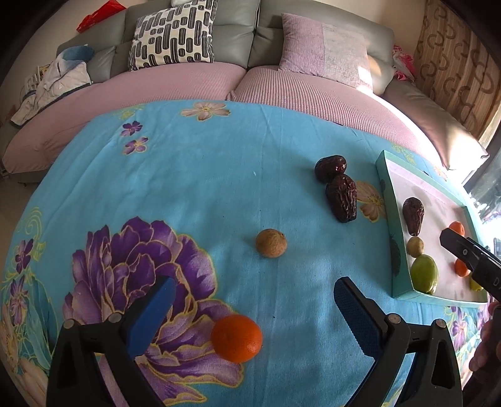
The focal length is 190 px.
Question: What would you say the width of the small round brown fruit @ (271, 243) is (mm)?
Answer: 27

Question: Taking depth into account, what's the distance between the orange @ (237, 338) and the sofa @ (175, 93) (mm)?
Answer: 505

